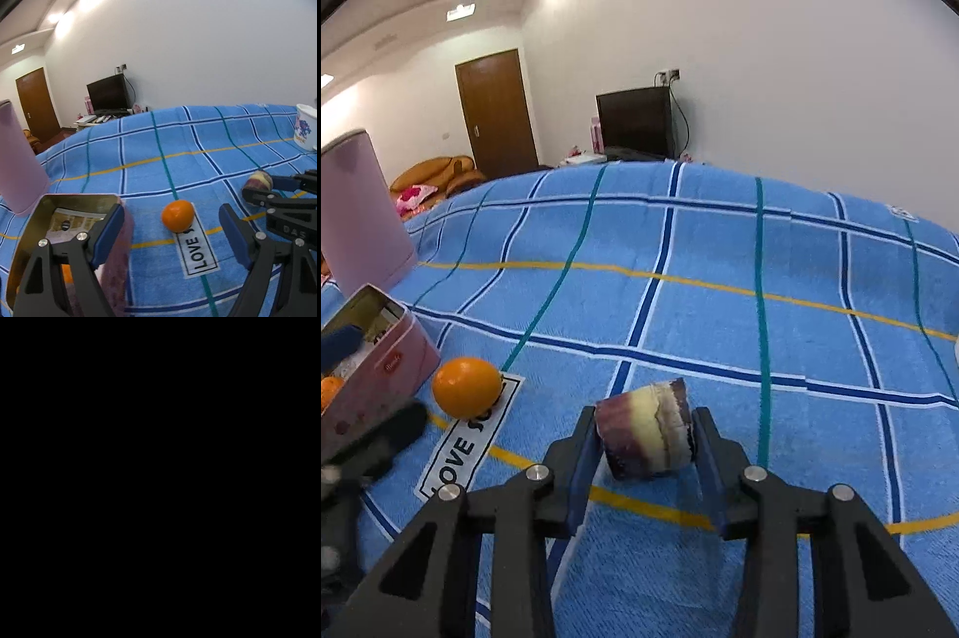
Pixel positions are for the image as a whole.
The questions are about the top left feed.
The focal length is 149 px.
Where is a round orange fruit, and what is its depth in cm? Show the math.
Location: (177, 218)
Endpoints: (164, 225), (193, 206)
Span in pixels = sqrt((193 - 164)^2 + (225 - 206)^2) = 35 px
Physical span: about 3.8 cm
Distance = focal length * physical span / span in pixels = 149 * 3.8 / 35 = 16.2 cm
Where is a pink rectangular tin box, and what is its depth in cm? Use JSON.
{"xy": [78, 202], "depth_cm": 17.4}
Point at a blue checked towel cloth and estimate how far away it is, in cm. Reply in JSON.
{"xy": [151, 151], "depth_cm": 28.8}
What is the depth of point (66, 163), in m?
0.29
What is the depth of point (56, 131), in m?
3.20
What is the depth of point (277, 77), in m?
0.80
